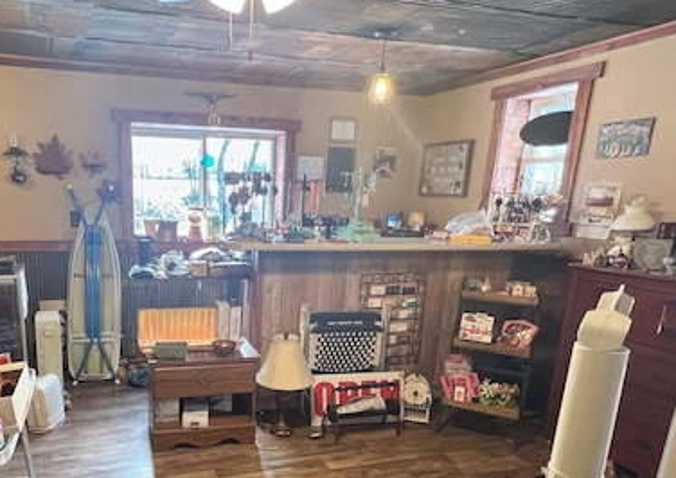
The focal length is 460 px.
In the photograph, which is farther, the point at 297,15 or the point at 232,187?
the point at 232,187

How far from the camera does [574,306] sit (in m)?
3.08

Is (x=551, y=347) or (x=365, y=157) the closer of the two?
(x=551, y=347)

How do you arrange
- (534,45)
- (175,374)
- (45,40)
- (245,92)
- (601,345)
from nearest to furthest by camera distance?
1. (601,345)
2. (175,374)
3. (45,40)
4. (534,45)
5. (245,92)

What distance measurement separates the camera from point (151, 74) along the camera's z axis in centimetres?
379

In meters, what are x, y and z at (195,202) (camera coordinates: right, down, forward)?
(-1.38, -0.35, 4.25)

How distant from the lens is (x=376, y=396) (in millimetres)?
3067

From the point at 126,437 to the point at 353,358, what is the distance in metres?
1.53

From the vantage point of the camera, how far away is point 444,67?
13.5 feet

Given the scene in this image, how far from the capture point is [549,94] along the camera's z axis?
391 cm

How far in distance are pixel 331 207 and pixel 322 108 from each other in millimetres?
963

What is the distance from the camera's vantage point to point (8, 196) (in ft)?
11.1

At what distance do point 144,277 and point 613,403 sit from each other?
3.17 m

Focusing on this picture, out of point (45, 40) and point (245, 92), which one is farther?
point (245, 92)

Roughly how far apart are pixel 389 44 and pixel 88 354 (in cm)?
326

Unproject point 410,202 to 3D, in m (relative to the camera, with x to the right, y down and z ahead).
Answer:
(0.69, -0.37, 5.08)

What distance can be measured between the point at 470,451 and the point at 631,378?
36.9 inches

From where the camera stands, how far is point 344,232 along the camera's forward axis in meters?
3.47

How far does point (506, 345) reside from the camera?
316 cm

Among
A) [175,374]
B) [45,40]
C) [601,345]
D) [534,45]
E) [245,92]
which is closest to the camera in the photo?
[601,345]

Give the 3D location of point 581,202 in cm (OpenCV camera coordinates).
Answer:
(157, -24, 352)

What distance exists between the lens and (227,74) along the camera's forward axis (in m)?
4.06

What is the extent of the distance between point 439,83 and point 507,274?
205cm
